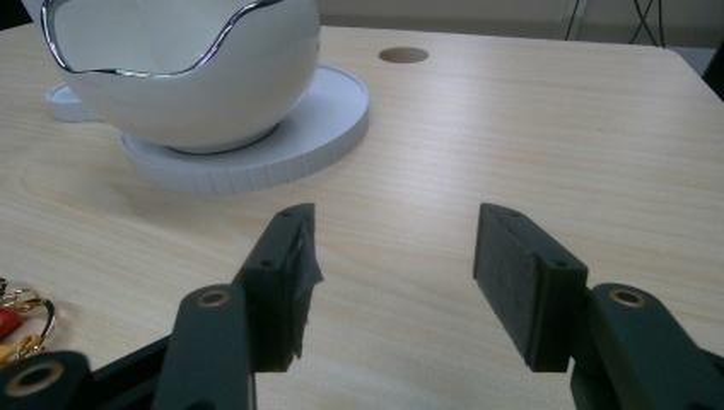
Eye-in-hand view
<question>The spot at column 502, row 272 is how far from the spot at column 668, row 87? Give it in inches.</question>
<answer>12.4 inches.</answer>
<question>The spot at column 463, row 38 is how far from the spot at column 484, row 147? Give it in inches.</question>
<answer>8.8 inches.</answer>
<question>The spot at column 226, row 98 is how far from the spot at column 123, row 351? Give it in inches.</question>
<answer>4.3 inches.</answer>
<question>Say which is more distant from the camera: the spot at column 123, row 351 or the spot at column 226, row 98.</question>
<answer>The spot at column 226, row 98.</answer>
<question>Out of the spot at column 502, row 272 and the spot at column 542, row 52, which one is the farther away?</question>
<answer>The spot at column 542, row 52.</answer>
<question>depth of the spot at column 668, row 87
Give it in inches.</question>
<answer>11.5 inches.</answer>
